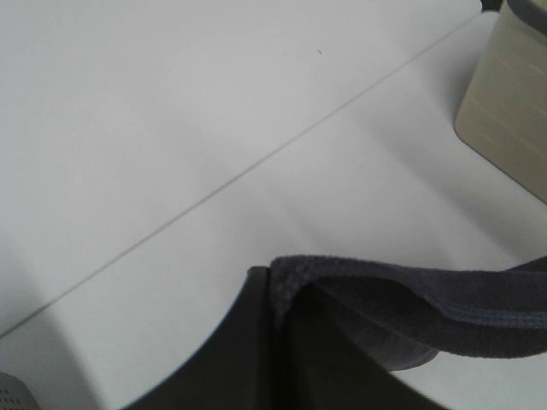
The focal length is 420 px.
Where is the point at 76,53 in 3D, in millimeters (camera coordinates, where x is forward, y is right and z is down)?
(635, -291, -199)

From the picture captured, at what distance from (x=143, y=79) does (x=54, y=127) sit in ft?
0.447

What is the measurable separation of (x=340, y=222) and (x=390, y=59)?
0.266 metres

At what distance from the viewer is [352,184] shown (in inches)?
20.59

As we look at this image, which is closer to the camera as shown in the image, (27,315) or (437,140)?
(27,315)

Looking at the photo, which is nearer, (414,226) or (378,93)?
(414,226)

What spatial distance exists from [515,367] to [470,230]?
0.147 meters

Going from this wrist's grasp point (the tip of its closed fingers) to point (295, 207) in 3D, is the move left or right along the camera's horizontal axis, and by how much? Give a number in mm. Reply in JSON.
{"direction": "right", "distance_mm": 29}

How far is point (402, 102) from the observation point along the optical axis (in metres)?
0.576

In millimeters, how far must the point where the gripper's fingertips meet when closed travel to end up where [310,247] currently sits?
372

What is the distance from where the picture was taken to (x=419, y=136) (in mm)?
551

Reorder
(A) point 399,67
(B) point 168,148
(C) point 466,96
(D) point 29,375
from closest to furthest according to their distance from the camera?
(D) point 29,375 → (C) point 466,96 → (B) point 168,148 → (A) point 399,67

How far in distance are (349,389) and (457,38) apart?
66.4 cm

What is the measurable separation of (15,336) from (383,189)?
0.444 meters

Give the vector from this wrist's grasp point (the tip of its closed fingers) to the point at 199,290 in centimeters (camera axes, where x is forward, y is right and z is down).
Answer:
(35.0, -8.0, 8.4)

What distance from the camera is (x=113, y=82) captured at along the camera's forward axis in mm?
608

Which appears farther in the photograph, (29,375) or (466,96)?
(466,96)

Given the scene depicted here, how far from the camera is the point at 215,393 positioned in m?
0.062

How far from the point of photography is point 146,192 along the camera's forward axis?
1.728ft

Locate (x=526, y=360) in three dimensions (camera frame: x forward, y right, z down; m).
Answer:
(0.424, 0.254, 0.174)

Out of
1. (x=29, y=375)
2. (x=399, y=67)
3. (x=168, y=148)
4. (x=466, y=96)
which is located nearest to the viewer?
(x=29, y=375)

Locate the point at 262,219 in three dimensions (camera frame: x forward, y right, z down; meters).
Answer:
(0.506, -0.011, 0.040)

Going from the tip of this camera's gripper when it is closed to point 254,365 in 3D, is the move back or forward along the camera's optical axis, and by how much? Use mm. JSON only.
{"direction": "back", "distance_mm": 50}

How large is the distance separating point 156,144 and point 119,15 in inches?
10.07

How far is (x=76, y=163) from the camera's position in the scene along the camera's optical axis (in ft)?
1.801

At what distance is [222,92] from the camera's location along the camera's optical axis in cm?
59.3

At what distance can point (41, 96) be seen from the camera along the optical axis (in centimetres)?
60.1
